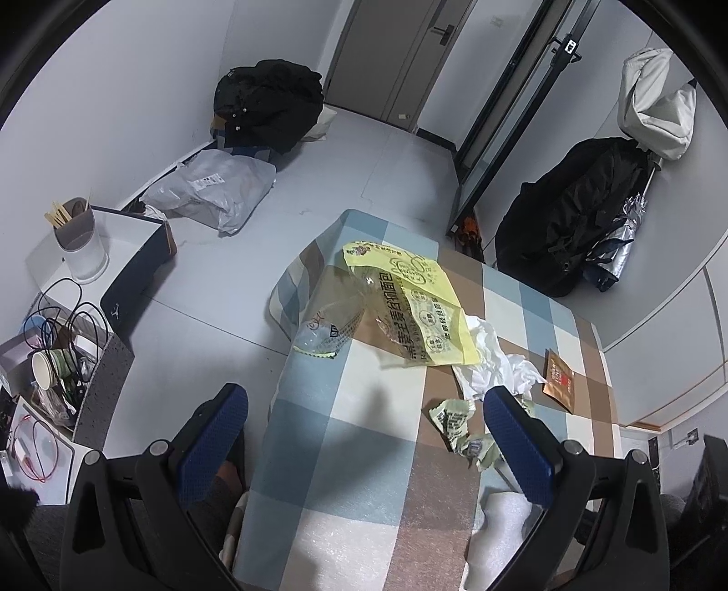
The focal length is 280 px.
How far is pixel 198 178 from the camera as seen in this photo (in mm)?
694

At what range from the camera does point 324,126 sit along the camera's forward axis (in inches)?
48.56

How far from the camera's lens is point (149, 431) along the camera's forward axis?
41.9 cm

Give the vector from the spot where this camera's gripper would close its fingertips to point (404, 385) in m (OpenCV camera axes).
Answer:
(0.030, 0.021, 0.070)

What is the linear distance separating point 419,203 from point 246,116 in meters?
0.856

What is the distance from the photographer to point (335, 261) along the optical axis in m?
0.248

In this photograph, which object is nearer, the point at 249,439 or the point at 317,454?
the point at 317,454

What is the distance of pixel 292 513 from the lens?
0.417ft

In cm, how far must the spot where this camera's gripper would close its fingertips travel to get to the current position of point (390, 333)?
5.2

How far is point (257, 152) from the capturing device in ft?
3.127

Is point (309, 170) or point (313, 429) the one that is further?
point (309, 170)

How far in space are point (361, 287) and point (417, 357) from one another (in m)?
0.070

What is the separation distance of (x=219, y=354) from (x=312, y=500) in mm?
532

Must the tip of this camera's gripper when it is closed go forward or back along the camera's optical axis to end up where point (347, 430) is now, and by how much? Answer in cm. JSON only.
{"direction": "forward", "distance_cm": 3.8}

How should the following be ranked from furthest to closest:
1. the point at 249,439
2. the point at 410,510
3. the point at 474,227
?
the point at 474,227 → the point at 249,439 → the point at 410,510

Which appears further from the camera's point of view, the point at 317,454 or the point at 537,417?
the point at 537,417

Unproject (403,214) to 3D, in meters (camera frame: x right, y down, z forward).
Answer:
(0.173, -0.409, 1.139)

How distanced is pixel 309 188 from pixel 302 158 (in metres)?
0.283

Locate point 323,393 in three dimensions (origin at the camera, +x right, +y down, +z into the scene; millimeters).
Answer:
(-26, 55, 178)

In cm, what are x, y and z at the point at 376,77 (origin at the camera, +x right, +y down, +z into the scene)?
(10.4, -189.7, 169.1)

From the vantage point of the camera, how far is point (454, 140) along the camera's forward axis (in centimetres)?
201.7

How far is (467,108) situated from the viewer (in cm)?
174.8

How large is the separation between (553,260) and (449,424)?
0.455 meters

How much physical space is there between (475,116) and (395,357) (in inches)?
92.78

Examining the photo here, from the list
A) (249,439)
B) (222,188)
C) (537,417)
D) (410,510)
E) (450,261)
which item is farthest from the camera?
(222,188)

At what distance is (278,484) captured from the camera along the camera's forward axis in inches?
5.30

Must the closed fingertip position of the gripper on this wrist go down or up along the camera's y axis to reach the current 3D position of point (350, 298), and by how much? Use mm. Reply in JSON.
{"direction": "up", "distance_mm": 45}
